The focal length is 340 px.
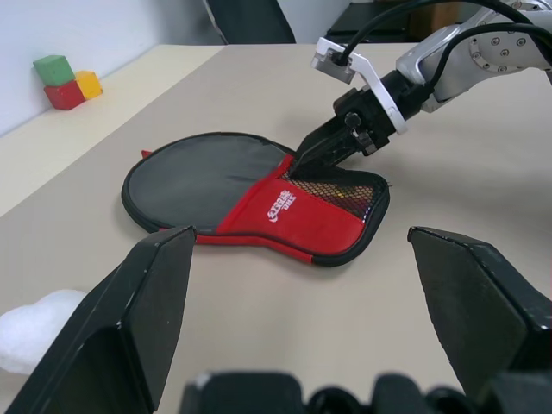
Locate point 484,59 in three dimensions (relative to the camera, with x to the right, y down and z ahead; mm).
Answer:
(175, -124, 278)

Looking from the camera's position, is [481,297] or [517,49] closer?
[481,297]

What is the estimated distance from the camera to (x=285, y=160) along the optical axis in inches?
14.78

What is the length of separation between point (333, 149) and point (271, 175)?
71mm

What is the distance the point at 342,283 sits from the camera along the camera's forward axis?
0.28m

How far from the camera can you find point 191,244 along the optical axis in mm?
103

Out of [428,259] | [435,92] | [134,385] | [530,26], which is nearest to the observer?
[134,385]

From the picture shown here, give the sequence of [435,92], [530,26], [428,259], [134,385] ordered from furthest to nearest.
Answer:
1. [435,92]
2. [530,26]
3. [428,259]
4. [134,385]

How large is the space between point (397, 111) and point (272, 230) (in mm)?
154

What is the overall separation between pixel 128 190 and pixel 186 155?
0.267 feet

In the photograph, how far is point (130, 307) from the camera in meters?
0.06

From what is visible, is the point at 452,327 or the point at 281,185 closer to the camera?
the point at 452,327

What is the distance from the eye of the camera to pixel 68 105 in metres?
0.64

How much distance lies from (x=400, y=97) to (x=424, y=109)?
1.50 inches

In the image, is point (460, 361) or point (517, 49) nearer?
point (460, 361)

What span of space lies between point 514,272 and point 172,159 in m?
0.39

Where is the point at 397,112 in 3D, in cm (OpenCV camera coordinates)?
(10.9, -8.6, 30.1)

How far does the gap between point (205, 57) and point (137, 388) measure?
2.631 ft

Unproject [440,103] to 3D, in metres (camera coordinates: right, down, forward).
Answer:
(0.157, -0.100, 0.319)

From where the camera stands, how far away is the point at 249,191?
0.35m

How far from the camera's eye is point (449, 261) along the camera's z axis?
81 millimetres

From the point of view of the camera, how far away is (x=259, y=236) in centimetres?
30.3

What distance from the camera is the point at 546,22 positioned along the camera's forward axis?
248 millimetres
